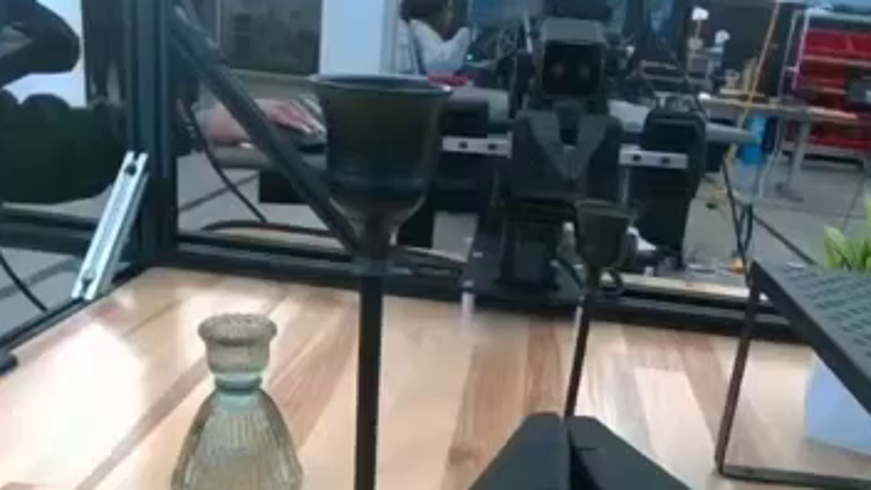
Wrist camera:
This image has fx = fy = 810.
Question: What forward distance along the gripper's axis separates the fingertips from the black holder at <379, 110> (m)?
Answer: roughly 0.085 metres

Question: Left or right of the claw is the black holder at <379, 110>?
Answer: left

Question: The black holder at <379, 110>: does the gripper go up or down in its camera picture to point straight at it?
Answer: up

